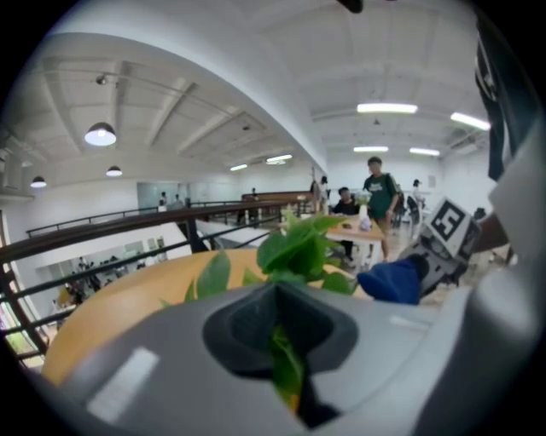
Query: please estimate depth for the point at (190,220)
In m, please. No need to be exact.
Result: Its depth is about 0.78 meters.
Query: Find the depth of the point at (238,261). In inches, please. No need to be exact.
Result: Estimated at 24 inches.
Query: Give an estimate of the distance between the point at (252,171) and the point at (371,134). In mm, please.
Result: I get 5715 millimeters.
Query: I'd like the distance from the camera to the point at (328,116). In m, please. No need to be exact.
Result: I'd say 3.00 meters.
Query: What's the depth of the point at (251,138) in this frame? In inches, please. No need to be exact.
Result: Around 171 inches.
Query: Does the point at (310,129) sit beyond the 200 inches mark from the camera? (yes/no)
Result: no
